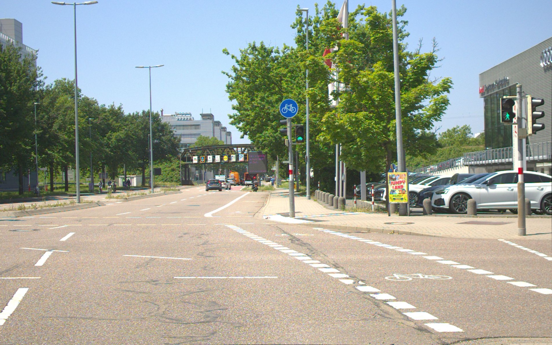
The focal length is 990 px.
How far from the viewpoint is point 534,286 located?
12.2 m

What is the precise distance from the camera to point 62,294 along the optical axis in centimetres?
1166

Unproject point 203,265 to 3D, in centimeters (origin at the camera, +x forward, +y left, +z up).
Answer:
(1515, 108, -147)

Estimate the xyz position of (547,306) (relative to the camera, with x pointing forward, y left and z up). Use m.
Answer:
(10.54, -2.92, -1.47)

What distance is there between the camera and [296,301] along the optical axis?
10979 millimetres

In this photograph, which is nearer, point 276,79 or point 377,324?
point 377,324

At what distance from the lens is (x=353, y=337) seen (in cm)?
871

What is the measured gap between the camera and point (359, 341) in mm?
8464

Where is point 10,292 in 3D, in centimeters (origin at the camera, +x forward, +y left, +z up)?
(1193, 319, -148)

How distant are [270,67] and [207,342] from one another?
56.0m

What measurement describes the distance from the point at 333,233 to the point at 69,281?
1074 centimetres

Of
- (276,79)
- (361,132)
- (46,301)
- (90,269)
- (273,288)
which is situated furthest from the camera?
(276,79)

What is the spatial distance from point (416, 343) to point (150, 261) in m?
8.01

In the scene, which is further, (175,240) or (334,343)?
(175,240)

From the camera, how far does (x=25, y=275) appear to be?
1377cm

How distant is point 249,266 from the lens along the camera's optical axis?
14725 mm

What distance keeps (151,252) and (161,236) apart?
4.42 m

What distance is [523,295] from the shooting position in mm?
11324

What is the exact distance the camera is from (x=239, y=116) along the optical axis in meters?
66.8

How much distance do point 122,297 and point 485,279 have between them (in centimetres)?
476

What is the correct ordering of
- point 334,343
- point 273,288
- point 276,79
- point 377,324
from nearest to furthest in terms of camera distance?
point 334,343 < point 377,324 < point 273,288 < point 276,79

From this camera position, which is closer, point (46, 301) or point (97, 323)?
point (97, 323)

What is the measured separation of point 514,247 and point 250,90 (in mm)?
59665
